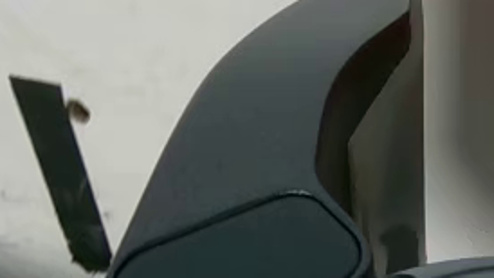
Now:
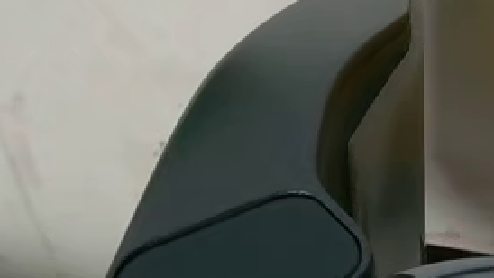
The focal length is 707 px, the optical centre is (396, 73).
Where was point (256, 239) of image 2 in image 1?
on the gripper
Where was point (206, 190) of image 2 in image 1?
on the gripper
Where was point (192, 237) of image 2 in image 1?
on the gripper
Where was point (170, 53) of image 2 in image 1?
out of view
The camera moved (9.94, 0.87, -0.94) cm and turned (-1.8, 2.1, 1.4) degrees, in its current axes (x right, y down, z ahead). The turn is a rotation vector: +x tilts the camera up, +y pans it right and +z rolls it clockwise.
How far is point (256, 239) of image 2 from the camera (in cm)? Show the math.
Match in image 1: it moves with the camera, so can't triangulate
Depth ≈ 7.2 cm
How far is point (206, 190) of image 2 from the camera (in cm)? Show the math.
Match in image 1: it moves with the camera, so can't triangulate
Depth ≈ 7.8 cm
